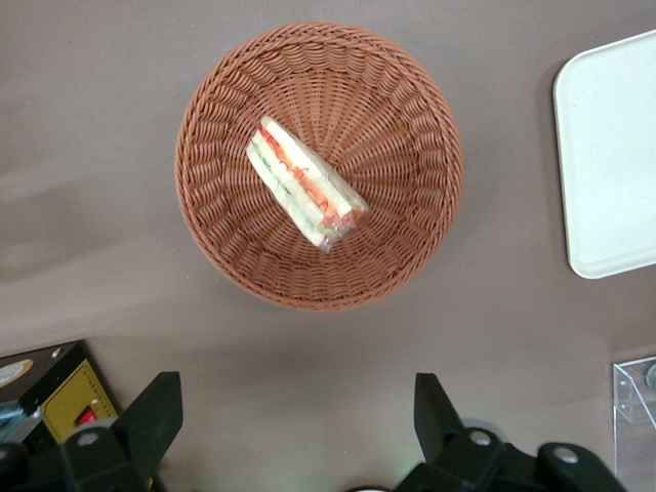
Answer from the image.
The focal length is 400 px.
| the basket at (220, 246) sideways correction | 10.8 centimetres left |
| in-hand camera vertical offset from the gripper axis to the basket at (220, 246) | 1.1 centimetres up |
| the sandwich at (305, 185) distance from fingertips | 22.7 centimetres |
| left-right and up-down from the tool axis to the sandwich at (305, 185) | 0.9 centimetres left and 7.8 centimetres up |
